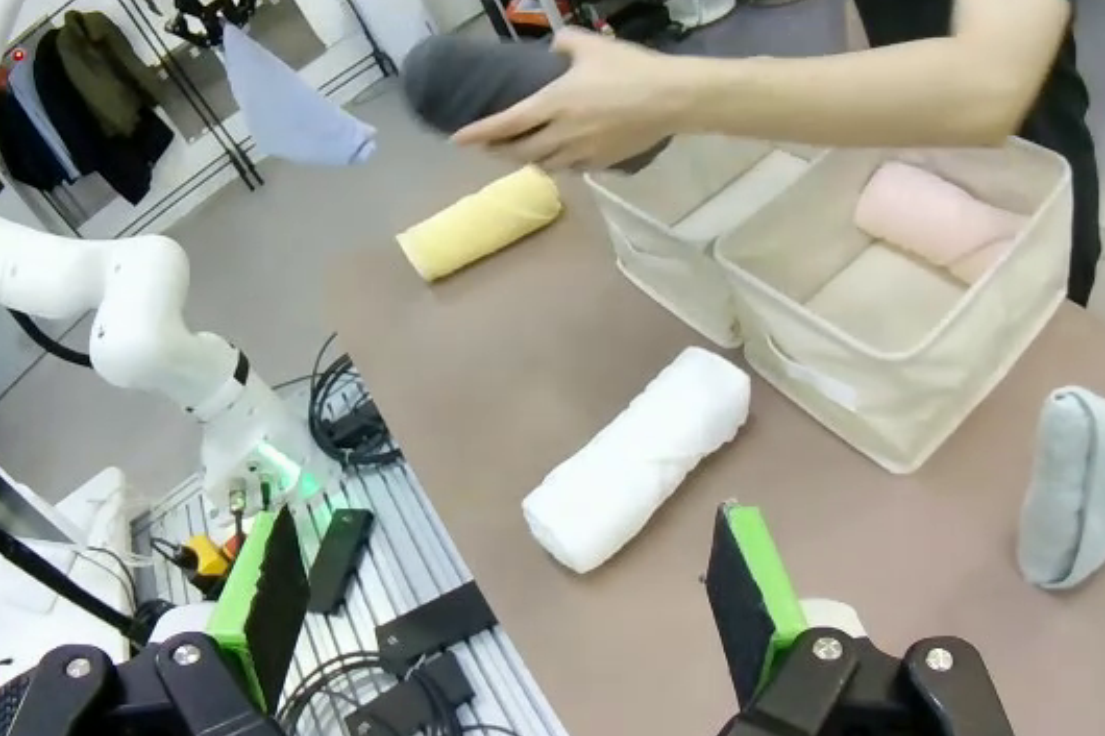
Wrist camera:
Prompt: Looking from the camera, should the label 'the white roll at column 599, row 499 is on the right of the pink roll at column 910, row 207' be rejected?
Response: yes

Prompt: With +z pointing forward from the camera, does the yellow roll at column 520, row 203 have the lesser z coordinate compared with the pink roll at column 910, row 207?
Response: no

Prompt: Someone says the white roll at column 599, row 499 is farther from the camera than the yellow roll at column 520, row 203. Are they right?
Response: no

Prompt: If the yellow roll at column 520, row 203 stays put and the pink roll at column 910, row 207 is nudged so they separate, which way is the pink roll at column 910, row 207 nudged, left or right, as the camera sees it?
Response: right

